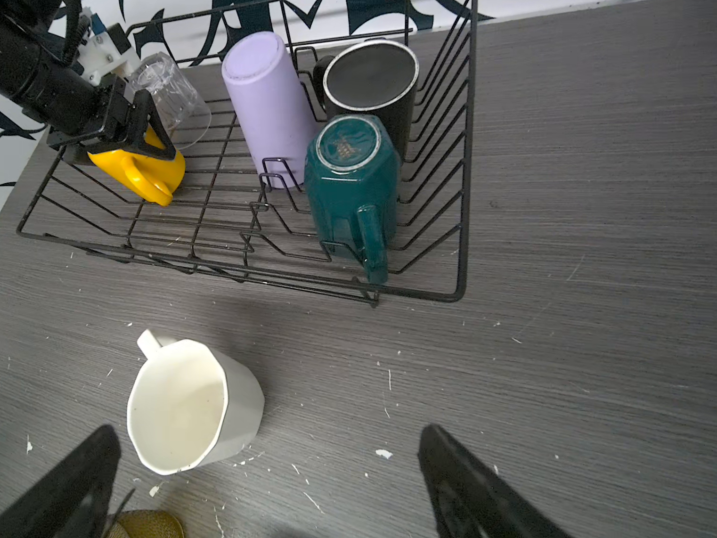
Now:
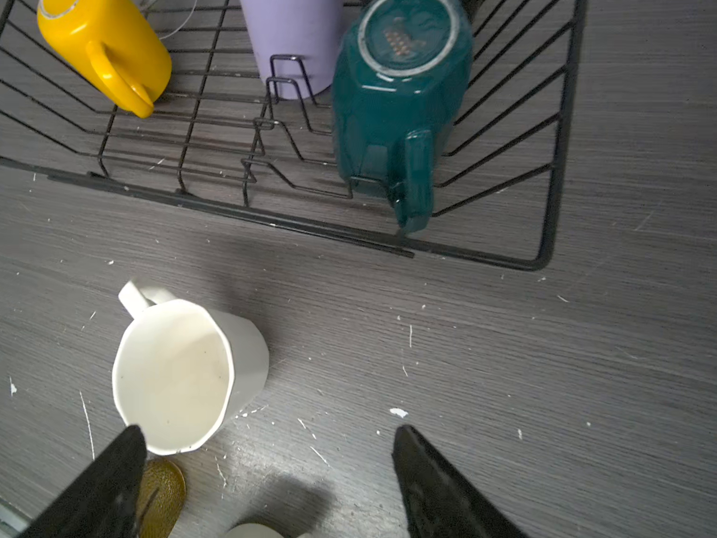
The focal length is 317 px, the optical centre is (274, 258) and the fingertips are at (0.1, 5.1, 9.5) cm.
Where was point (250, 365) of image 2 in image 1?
[244, 400]
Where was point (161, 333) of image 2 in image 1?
[171, 373]
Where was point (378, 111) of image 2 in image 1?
[335, 194]
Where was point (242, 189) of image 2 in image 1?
[243, 258]
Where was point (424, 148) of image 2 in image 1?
[372, 218]
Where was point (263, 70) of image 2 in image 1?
[258, 168]
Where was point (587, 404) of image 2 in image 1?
[553, 438]
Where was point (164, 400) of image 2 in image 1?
[169, 434]
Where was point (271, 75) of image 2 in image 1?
[264, 171]
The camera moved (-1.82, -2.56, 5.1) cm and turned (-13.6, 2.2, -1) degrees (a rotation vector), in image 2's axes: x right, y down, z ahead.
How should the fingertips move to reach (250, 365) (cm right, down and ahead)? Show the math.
Same point in image 1: (244, 400)
Lens distortion: small, but non-square pixels can throw off triangulation
Estimated depth ≈ 21.4 cm
Right of the camera ≈ -1.6 cm
Down from the camera ≈ 6.7 cm
From the fingertips = (right, down, depth) − fingertips = (-1.6, 6.7, 21.4) − (0.1, 5.1, 9.5) = (-1.7, 1.6, 11.9) cm
Between the fingers? no
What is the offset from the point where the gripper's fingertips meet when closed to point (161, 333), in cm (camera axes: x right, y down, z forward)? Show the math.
Same point in image 1: (171, 373)
Lens distortion: small, but non-square pixels can throw off triangulation
Estimated depth ≈ 22.8 cm
Right of the camera ≈ -8.1 cm
Down from the camera ≈ 5.0 cm
From the fingertips = (right, down, depth) − fingertips = (-8.1, 5.0, 22.8) − (0.1, 5.1, 9.5) = (-8.2, -0.1, 13.3) cm
Between the fingers? no
